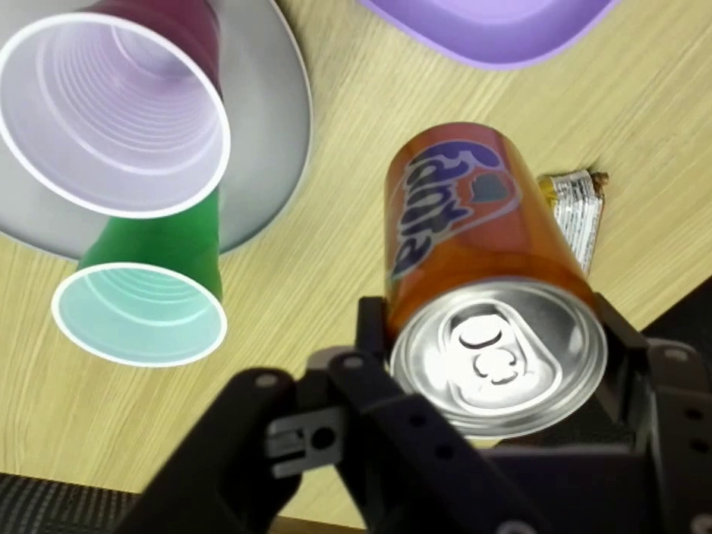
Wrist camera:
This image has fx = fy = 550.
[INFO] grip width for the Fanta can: 5 centimeters
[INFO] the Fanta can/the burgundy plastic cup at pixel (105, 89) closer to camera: The Fanta can
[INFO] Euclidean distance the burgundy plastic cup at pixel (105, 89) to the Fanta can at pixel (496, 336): 26 centimeters
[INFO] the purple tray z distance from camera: 33 centimeters
